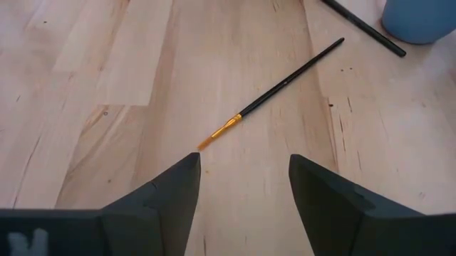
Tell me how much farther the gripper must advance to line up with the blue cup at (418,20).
122 mm.
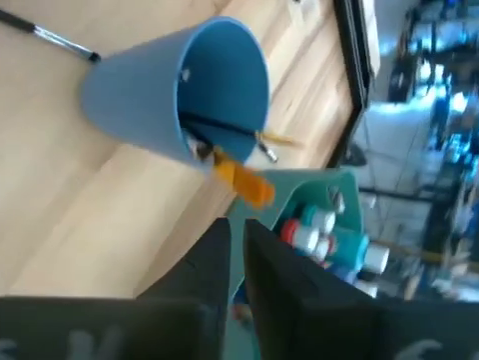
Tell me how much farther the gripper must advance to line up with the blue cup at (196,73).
135 mm.
